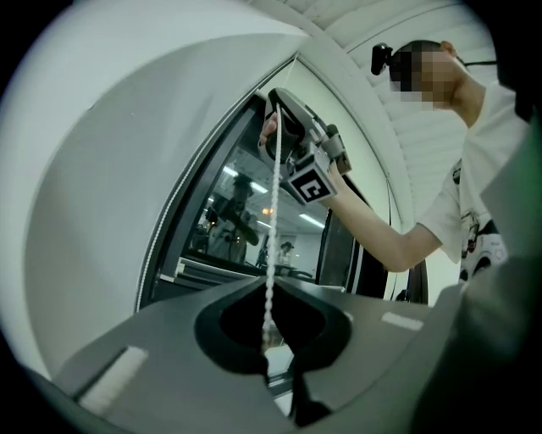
Pixel (235, 146) — depth? A rough figure will do. Say it as you would aloud. Thirty-four centimetres.
For pixel (248, 265) and pixel (356, 153), which is farther from the camera? Pixel (356, 153).
Can you tell if pixel (178, 173) is more than 40 centimetres away from the camera? (Y/N) N.
In terms of distance from the camera, does pixel (317, 171) exceed pixel (222, 114)? (Y/N) N.
Quick check: how far is pixel (317, 171) from pixel (222, 114)? A rough figure will do. Say it as you would aloud. Thirty-four centimetres.
Pixel (337, 174) is how far from the camera? A rough figure will do. Say it as you would aloud. Twenty centimetres.
